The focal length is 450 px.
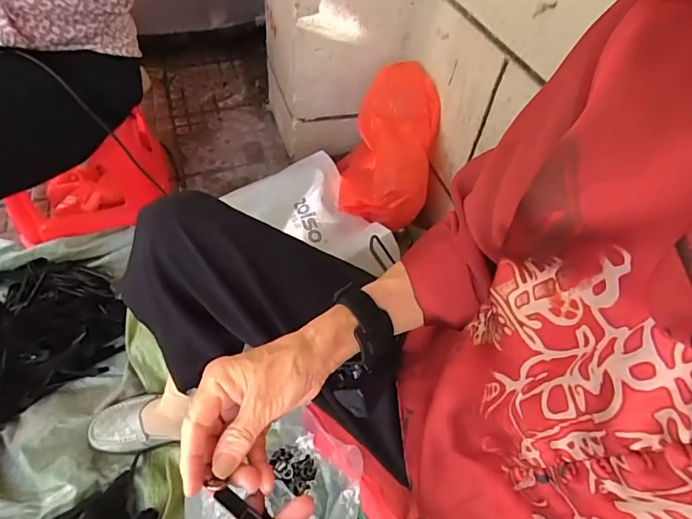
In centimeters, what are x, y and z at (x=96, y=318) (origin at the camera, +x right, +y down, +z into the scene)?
(-43.5, 10.2, 78.6)

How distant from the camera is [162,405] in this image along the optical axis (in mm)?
639

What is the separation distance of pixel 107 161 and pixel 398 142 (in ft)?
1.772

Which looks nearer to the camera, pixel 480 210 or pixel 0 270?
pixel 480 210

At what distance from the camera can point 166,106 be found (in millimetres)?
1217

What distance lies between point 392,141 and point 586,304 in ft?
1.952

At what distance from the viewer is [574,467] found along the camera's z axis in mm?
241

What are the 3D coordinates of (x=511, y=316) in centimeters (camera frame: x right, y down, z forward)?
(10.2, 3.5, 27.8)

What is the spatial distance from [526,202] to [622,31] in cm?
8.7

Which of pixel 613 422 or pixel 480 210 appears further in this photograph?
pixel 480 210

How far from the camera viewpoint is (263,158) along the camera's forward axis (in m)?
1.116

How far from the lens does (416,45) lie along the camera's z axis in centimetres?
88.0

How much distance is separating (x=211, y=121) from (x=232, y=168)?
0.196 meters

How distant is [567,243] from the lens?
0.234m

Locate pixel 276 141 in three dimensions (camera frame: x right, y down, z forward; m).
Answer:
(-0.175, -0.299, 1.141)

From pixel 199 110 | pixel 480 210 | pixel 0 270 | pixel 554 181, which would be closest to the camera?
pixel 554 181

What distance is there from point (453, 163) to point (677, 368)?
2.317 ft

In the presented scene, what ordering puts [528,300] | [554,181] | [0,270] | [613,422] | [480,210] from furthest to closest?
[0,270] > [480,210] > [528,300] > [554,181] > [613,422]

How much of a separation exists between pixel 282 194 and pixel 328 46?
0.300m

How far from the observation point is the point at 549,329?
0.833 feet

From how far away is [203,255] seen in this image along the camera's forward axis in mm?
438

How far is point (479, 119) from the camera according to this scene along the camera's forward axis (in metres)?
0.756

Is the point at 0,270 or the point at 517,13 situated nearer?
the point at 517,13
